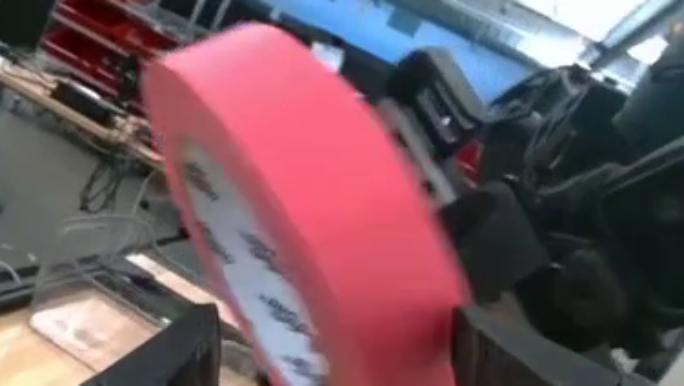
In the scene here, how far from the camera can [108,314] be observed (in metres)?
0.66

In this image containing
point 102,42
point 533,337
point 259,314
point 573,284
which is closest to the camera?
point 533,337

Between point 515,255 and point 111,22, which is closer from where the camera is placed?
point 515,255

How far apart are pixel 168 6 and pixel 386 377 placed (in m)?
5.20

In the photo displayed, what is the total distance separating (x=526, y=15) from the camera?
4.74 meters

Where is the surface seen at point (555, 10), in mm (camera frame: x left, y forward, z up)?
(-1509, 4437, 1292)

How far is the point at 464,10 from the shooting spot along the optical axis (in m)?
4.81

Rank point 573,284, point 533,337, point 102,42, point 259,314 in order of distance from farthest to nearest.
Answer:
point 102,42 > point 573,284 > point 259,314 > point 533,337

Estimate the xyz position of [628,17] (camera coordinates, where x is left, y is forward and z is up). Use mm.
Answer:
(-1838, 4057, 1124)

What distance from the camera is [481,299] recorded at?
171 mm

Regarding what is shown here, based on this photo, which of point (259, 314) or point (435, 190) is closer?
point (259, 314)

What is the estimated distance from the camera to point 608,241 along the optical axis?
19.2 cm

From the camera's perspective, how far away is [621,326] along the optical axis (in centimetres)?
18.9

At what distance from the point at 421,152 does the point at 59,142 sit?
16.799 feet

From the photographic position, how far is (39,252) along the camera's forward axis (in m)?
2.78

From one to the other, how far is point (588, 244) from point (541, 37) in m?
4.90

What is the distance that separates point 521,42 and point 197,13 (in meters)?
2.59

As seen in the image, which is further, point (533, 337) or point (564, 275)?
point (564, 275)

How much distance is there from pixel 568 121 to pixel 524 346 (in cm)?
20.9

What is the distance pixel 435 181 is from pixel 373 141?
100 mm

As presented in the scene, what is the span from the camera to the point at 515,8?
4747 mm

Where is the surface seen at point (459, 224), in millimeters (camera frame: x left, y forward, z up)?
(-34, 179, -10)

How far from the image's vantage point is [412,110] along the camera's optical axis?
209mm
